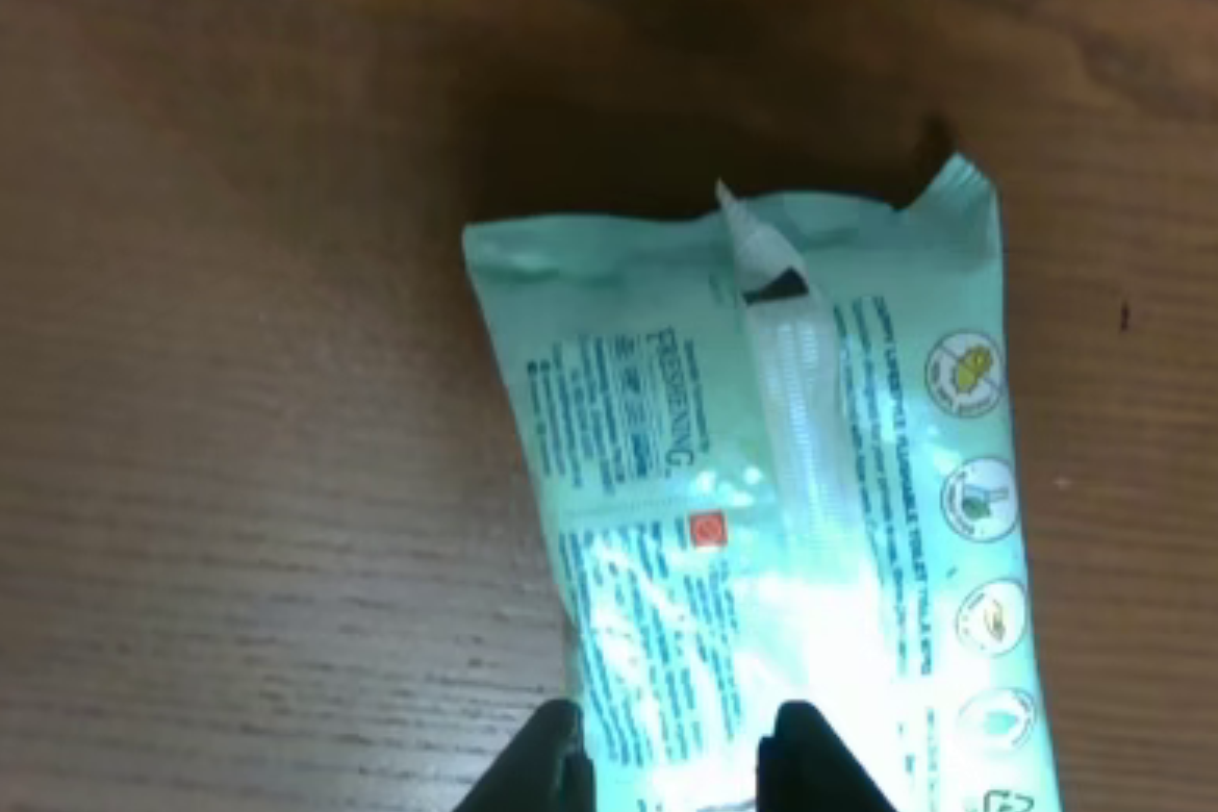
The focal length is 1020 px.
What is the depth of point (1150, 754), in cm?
19.1
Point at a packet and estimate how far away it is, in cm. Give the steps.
Position in the image: (754, 351)
Endpoints: (562, 596), (1019, 531)
Apparent size = √((1019 - 562)² + (596 - 531)²) = 462 px
True size ≈ 7.1 cm
Depth = focal length × true size / apparent size = 1020 × 7.1 / 462 = 15.7 cm
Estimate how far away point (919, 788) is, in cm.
16.4
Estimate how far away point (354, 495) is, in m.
0.167
